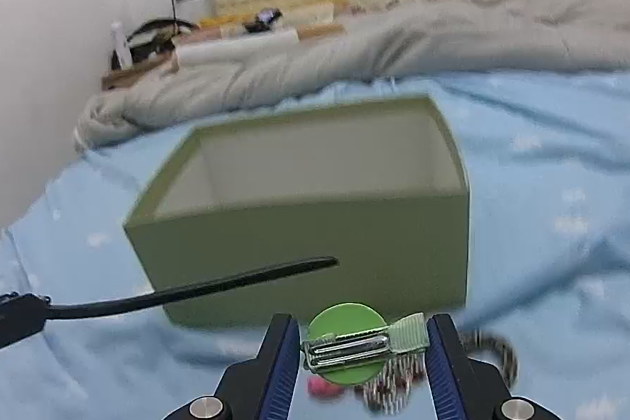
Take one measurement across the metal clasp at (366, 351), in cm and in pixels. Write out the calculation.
Actual span: about 2.3 cm
Endpoints: (366, 305), (366, 382)
Apparent span = 382 - 305 = 77 px
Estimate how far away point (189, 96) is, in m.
0.811
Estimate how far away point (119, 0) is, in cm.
165.0
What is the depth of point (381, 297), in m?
0.314
